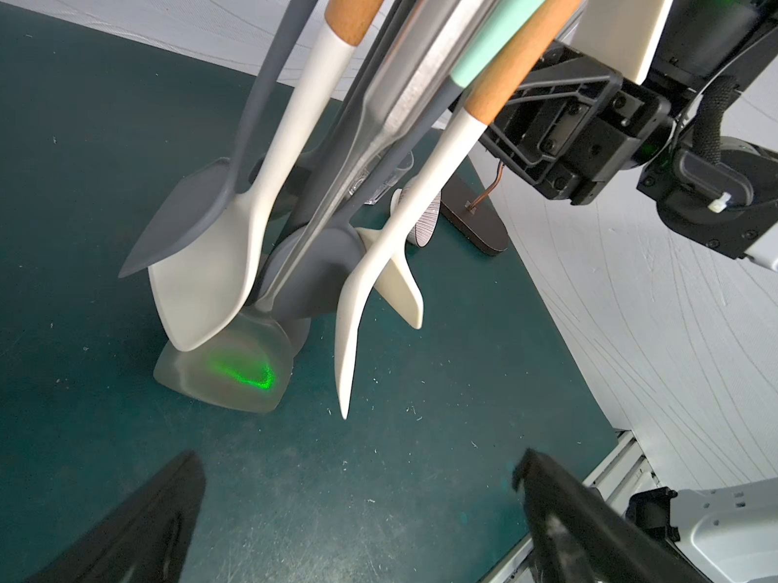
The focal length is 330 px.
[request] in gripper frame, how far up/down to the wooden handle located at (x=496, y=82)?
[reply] 3.7 inches up
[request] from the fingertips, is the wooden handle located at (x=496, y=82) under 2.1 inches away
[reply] nope
